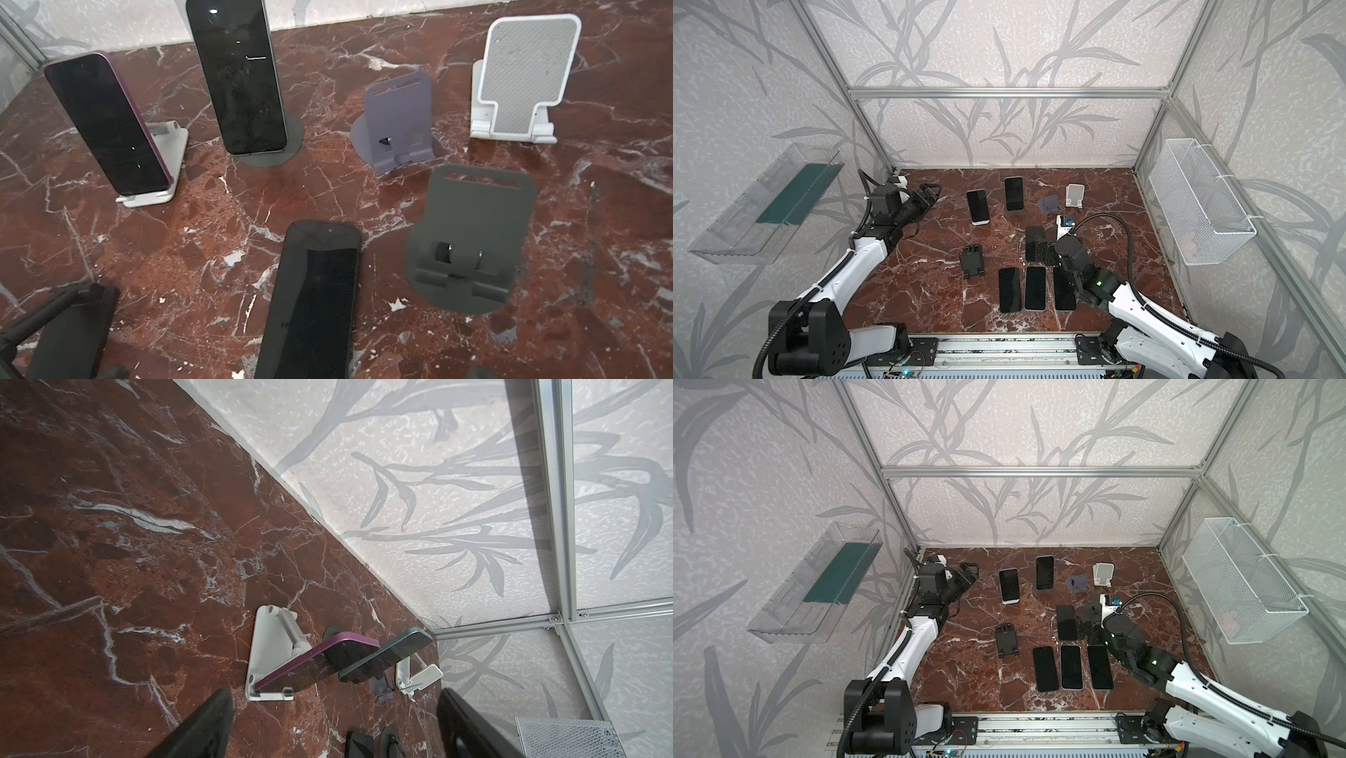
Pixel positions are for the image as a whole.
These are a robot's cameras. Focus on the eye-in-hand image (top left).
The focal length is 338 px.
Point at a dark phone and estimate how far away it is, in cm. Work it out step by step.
Position in the image: (237, 68)
Edges: (205, 78), (274, 64)
Size in pixels = √((274 − 205)² + (78 − 64)²) = 70 px
Physical size ≈ 7.0 cm
Distance from the camera = focal length × physical size ÷ size in pixels = 338 × 7.0 ÷ 70 = 33.8 cm
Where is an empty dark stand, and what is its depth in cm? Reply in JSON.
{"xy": [468, 239], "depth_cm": 22.2}
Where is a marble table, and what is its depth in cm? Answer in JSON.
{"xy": [655, 197], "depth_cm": 27.1}
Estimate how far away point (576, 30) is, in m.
0.270
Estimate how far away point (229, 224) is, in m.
0.358
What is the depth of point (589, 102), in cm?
33.2
